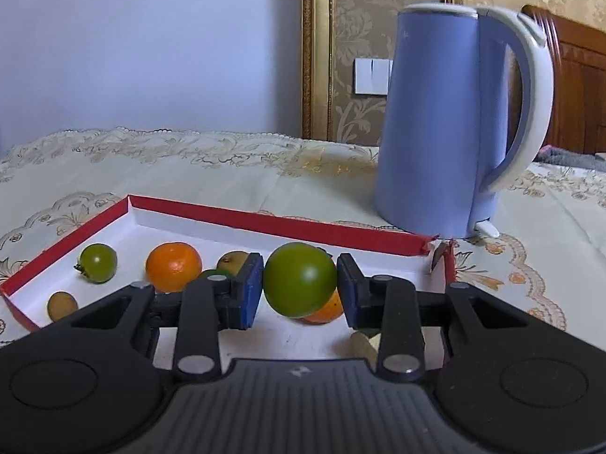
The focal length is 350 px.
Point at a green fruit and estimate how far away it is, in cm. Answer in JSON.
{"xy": [299, 279], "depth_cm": 12.6}
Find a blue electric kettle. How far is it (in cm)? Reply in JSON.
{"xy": [443, 119], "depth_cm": 30.6}
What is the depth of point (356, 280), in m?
0.106
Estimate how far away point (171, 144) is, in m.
0.628
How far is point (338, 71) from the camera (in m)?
0.849
